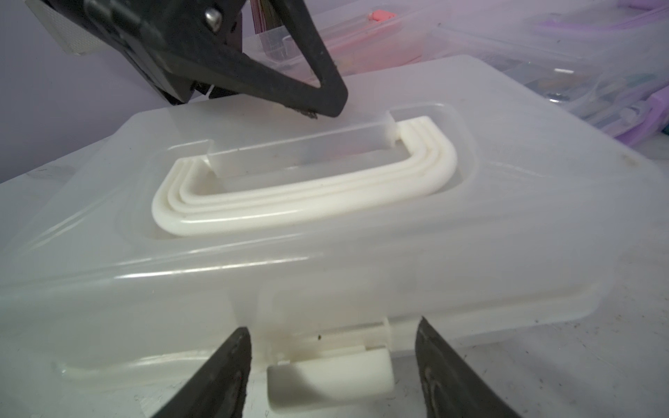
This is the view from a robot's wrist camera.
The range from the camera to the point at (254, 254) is 0.084 meters.
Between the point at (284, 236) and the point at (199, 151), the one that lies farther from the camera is the point at (199, 151).
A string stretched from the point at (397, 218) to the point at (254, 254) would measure 0.053 meters.
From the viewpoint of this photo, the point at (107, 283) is 0.084 meters away.
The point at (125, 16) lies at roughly 0.084 meters from the camera.
